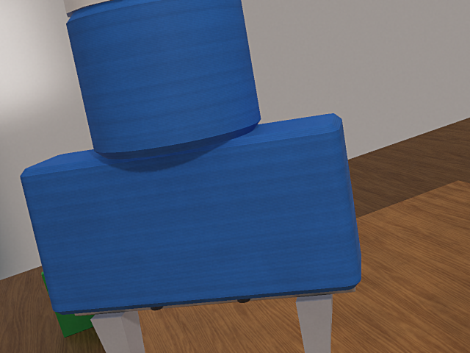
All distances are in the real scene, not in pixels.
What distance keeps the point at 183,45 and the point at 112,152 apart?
0.044m

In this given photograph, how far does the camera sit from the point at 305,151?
209 mm

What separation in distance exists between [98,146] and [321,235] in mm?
83

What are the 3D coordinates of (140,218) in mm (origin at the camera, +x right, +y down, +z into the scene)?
(-34, 15, 226)

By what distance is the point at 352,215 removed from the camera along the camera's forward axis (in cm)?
21.8

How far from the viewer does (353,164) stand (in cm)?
469.4

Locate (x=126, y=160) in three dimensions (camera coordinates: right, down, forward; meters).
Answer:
(-0.038, -0.006, 0.223)

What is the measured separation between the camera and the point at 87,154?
24.7 centimetres

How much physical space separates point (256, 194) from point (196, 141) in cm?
2.9

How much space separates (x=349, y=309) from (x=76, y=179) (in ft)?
1.850

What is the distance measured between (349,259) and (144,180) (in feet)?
0.251

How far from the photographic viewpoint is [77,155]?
248 millimetres

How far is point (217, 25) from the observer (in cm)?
20.6

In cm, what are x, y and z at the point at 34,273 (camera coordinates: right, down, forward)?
(-133.5, 64.4, 419.1)

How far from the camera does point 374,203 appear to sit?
3.735 metres

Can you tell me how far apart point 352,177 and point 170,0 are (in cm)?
425.9

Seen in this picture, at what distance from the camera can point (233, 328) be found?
76.8 centimetres

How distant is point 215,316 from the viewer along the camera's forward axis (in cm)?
81.2

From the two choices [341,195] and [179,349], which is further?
[179,349]

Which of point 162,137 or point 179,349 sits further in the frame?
point 179,349
